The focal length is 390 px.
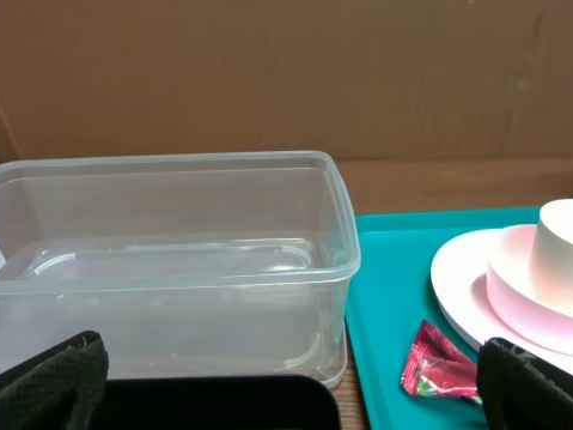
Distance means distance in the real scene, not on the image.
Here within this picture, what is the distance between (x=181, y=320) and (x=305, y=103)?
1.341ft

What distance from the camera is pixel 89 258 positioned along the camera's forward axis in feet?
1.325

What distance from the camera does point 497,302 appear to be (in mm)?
297

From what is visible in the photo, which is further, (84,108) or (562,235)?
(84,108)

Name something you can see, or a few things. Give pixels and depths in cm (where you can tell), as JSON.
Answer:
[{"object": "black tray", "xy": [209, 405]}, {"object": "tub", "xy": [150, 262], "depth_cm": 39.4}]

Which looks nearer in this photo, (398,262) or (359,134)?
(398,262)

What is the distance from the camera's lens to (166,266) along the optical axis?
0.390 meters

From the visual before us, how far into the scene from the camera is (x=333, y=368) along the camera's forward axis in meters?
0.277

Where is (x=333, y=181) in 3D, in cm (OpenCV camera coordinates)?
(3.8, -2.7, 31.2)

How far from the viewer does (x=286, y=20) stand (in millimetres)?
523

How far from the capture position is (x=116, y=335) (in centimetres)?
26.1

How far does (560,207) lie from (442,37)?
34.0 centimetres

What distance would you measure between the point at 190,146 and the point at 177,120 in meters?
0.044

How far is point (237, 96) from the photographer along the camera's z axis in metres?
0.572

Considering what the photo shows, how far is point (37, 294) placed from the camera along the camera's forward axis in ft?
0.749

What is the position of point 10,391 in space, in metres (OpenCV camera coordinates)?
(-0.046, 0.030, 0.065)

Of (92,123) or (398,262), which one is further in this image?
(92,123)

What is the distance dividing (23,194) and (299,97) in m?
0.369
